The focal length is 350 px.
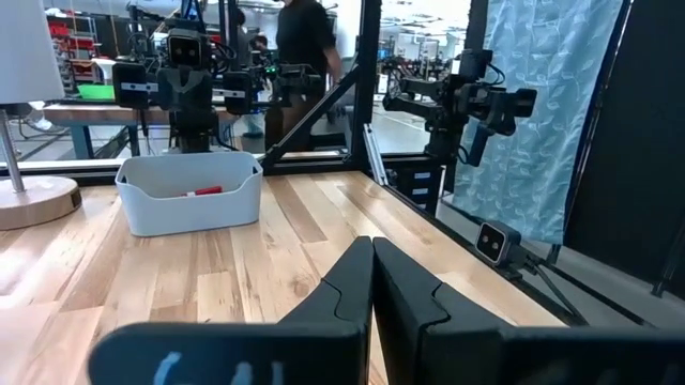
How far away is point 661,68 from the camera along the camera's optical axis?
171.1 cm

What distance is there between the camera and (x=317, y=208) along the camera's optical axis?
1.985 feet

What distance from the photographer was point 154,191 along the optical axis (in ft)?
1.915

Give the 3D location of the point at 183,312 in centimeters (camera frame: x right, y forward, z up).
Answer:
(-16.2, 34.6, -11.7)

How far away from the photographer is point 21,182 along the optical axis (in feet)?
1.716

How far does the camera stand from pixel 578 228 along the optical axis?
84.16 inches

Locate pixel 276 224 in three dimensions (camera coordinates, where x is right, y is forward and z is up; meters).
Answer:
(-0.106, 0.538, -0.043)

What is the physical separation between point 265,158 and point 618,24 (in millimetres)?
2129

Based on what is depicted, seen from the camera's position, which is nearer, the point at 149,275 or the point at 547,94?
the point at 149,275

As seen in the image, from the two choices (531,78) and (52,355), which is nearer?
(52,355)

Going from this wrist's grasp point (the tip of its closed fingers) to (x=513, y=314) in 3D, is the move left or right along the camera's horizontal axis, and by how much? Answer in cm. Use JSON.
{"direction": "right", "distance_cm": 17.2}

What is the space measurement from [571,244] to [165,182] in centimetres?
239.3

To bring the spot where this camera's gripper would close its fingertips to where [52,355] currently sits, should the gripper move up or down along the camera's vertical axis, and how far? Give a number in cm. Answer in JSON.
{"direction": "down", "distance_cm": 11.5}

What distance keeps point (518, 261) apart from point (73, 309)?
497mm

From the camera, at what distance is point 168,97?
0.486 meters

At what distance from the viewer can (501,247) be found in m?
0.440

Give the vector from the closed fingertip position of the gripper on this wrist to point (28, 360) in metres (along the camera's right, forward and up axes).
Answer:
(-0.271, 0.174, -0.116)

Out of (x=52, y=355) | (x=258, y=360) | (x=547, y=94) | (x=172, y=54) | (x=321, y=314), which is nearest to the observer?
(x=258, y=360)

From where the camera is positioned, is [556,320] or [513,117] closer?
[556,320]

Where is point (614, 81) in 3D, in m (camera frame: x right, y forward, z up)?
(1.489, 1.892, 0.634)

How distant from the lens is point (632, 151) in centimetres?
185.0

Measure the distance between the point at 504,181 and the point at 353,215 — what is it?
2189 mm

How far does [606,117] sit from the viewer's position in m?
1.946

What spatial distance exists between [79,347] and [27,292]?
122 millimetres

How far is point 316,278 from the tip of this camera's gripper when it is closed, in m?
0.319

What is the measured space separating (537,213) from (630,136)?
0.671 meters

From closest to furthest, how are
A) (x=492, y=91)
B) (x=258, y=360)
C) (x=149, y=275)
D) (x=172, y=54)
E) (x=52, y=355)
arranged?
(x=258, y=360) < (x=52, y=355) < (x=149, y=275) < (x=172, y=54) < (x=492, y=91)
